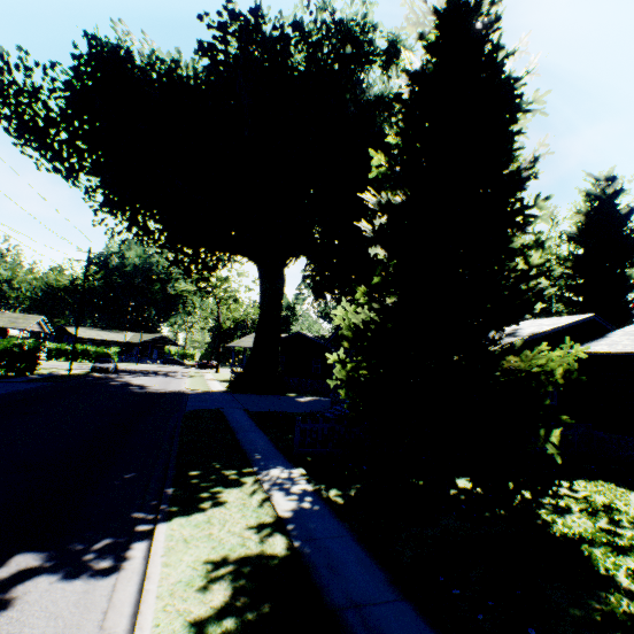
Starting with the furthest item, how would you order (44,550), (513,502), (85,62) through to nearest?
(85,62) > (513,502) > (44,550)

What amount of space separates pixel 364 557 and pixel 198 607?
2545 millimetres

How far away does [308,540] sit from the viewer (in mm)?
6106

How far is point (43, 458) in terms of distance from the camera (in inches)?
388

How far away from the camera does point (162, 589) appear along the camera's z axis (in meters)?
4.61

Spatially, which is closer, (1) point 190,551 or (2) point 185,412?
(1) point 190,551

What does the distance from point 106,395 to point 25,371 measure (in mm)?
13847

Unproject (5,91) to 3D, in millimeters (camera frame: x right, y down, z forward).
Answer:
(-22252, -16088, 27694)

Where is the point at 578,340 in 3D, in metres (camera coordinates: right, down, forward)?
(13.71, 1.28, 18.59)

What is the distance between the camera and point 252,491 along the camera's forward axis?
822 centimetres

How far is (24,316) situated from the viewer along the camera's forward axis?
5467 centimetres

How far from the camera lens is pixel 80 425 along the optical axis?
46.7ft

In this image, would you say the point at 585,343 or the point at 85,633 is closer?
the point at 85,633

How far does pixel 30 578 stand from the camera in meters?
4.88

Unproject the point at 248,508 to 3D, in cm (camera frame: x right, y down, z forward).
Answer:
(-133, 379, 726)

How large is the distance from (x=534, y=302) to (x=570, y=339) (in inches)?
522

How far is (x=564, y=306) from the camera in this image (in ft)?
117

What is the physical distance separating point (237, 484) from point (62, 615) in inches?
178

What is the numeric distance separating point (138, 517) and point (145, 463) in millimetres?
3563

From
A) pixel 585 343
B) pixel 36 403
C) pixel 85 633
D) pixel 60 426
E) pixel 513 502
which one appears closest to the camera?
pixel 85 633

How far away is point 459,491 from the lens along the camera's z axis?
954 centimetres

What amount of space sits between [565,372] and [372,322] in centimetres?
430

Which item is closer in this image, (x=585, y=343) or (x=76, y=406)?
(x=585, y=343)
